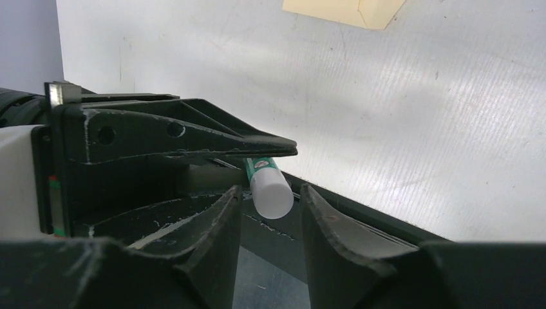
Relative to the camera, the surface at (412, 98) sits at a depth of 29.9 centimeters.
Seen from the camera, the surface at (301, 126) lies at a depth of 37.2 centimeters.
Seen from the camera, the surface at (87, 134) lies at a depth of 10.9 centimeters.
The segment joining the surface at (276, 112) and the surface at (119, 34) has a length of 35.3 centimeters.
In camera coordinates, the surface at (367, 124) has a depth of 32.9 centimeters.
The straight-line distance between the surface at (412, 98) and the surface at (367, 124) is 5.5 centimeters.
Between the surface at (276, 112) and the surface at (119, 34), the one closer to the camera is the surface at (276, 112).
A string stretched from the surface at (301, 126) to the surface at (87, 134) would measure 28.7 centimeters.
